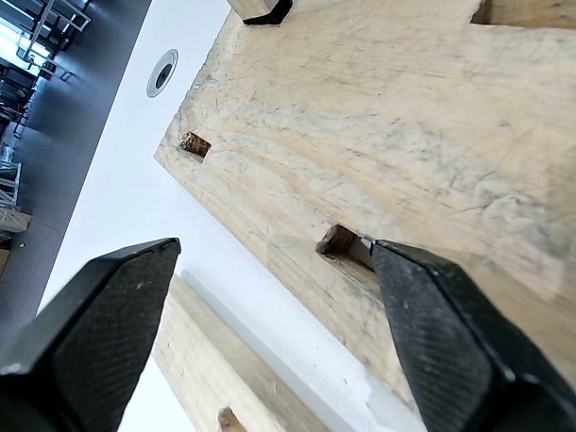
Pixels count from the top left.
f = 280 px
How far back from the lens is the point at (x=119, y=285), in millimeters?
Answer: It's 65 millimeters away.
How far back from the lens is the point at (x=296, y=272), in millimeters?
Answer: It's 112 millimeters away.
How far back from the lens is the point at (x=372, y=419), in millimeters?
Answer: It's 98 millimeters away.
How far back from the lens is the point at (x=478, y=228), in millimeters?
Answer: It's 87 millimeters away.
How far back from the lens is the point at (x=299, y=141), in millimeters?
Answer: It's 131 millimeters away.
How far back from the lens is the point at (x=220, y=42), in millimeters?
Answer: It's 201 millimeters away.
